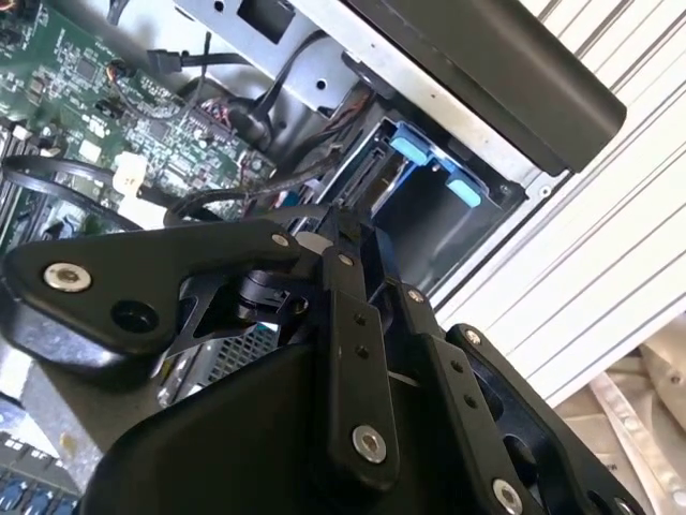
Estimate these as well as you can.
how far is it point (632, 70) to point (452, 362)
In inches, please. 12.6 in
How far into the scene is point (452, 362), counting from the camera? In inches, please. 3.6 in
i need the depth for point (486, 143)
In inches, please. 6.4 in
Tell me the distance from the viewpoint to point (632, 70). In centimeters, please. 30.2 cm
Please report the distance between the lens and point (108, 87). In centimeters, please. 29.6 cm
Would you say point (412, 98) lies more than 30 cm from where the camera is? no
